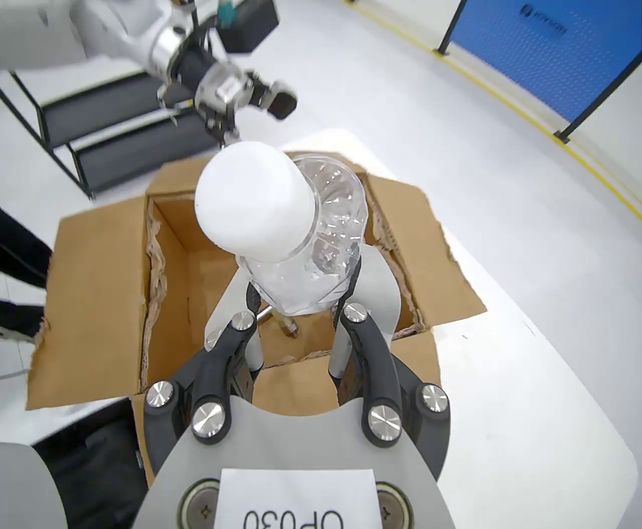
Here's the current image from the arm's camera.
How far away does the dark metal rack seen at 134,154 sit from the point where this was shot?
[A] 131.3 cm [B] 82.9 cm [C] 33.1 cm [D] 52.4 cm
[A] 131.3 cm

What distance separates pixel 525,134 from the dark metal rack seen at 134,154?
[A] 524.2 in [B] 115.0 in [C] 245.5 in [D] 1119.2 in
[B] 115.0 in

